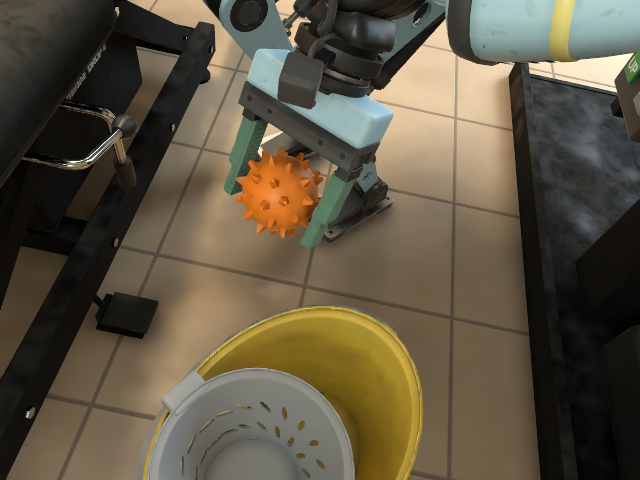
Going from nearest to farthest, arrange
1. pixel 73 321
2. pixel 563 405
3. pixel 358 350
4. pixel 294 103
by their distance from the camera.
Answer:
pixel 294 103
pixel 358 350
pixel 73 321
pixel 563 405

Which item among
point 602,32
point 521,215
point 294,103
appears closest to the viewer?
point 602,32

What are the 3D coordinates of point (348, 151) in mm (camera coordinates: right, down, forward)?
(21, -66, 382)

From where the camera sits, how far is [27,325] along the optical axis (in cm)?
90.2

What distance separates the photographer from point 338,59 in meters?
0.36

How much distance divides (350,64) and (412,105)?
1078mm

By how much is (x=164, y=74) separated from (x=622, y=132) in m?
1.25

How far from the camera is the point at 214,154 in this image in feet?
3.90

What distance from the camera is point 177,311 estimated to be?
37.56 inches

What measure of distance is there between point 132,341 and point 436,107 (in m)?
0.98

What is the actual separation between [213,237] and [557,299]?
72.5 cm

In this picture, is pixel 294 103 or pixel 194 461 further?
pixel 194 461

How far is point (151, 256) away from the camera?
1.01 m

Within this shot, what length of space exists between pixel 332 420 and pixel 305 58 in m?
0.43

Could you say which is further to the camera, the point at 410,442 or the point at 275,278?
the point at 275,278

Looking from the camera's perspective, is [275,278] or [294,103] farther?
[275,278]

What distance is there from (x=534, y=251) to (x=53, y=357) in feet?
3.03

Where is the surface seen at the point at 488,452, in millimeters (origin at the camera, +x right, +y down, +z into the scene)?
(292, 368, 881)

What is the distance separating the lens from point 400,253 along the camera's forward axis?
43.19 inches

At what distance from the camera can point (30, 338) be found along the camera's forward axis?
2.423ft

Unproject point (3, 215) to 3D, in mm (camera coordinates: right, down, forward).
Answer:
(-405, -31, 652)

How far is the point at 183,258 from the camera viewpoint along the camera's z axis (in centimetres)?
102.0

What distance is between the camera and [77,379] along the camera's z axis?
2.822 feet
